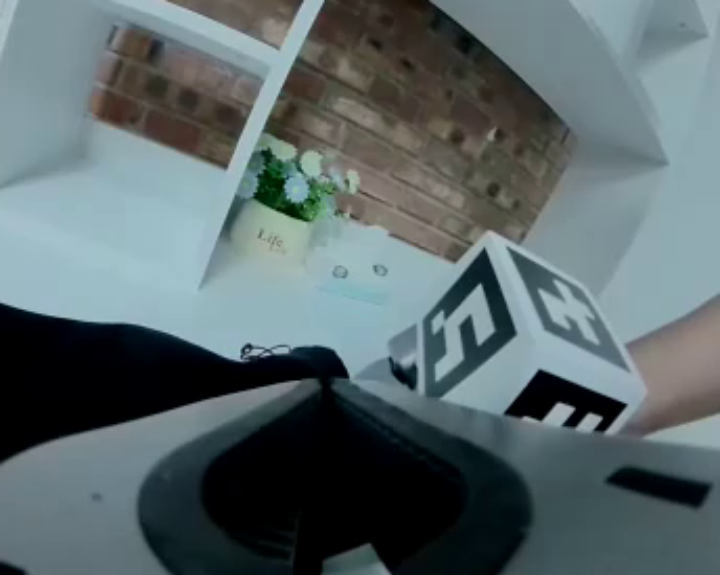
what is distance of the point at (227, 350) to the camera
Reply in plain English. Maybe 28.8 cm.
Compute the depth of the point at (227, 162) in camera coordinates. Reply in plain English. About 52.0 cm.
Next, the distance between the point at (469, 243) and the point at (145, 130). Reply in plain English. Close to 78.6 cm.
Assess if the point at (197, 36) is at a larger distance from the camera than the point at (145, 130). No.
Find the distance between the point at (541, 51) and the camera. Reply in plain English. 39.9 cm from the camera.
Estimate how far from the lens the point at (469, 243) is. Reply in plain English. About 81.0 cm.
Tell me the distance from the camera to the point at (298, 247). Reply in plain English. It's about 47.0 cm away.
